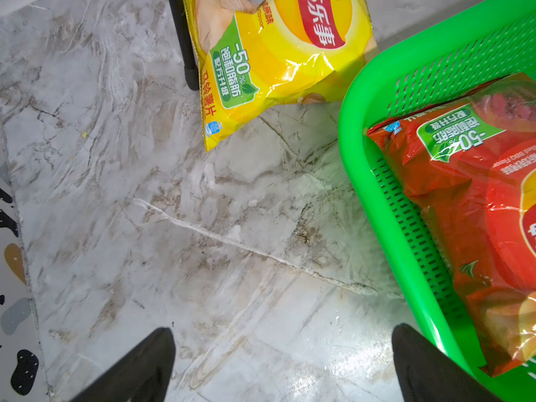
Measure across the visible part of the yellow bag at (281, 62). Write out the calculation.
Physical size ≈ 17.1 cm
Endpoints: (199, 75), (378, 48)
Size in the image = √((378 − 199)² + (75 − 48)²) = 181 px
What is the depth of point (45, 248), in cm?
27.1
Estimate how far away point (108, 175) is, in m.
0.278
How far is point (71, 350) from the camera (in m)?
0.250
